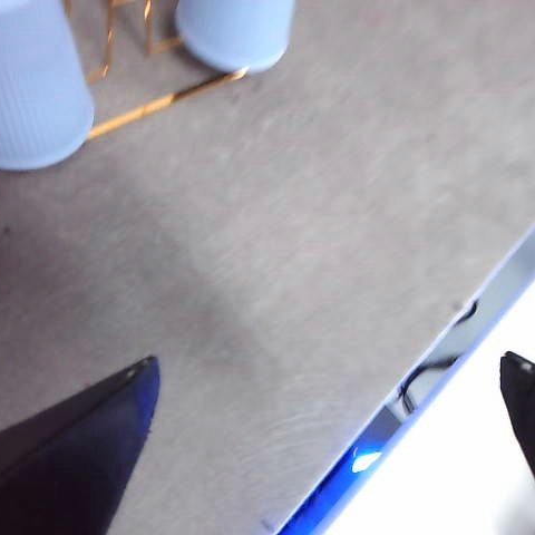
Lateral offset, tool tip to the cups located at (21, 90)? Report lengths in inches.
6.0in to the left
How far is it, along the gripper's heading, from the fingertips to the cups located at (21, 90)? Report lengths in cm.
about 14.9cm
